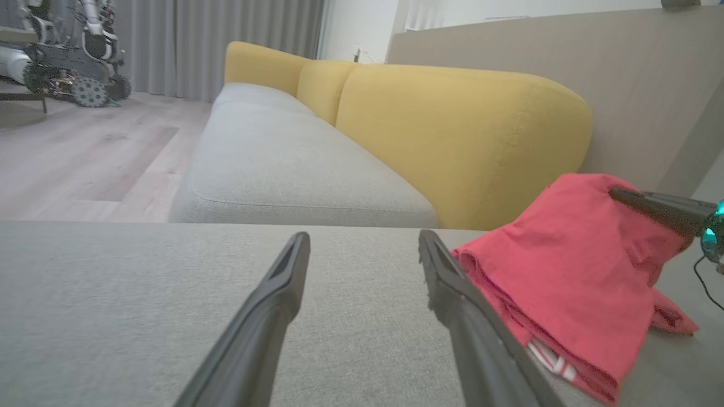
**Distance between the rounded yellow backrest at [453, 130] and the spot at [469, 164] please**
11.3 cm.

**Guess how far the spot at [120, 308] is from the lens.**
19.2 cm.

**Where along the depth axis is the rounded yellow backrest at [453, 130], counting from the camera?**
71.0 cm.

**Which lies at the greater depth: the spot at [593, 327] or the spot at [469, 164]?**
The spot at [469, 164].

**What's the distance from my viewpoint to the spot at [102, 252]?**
24.3 cm.

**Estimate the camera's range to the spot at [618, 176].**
64.6 cm.

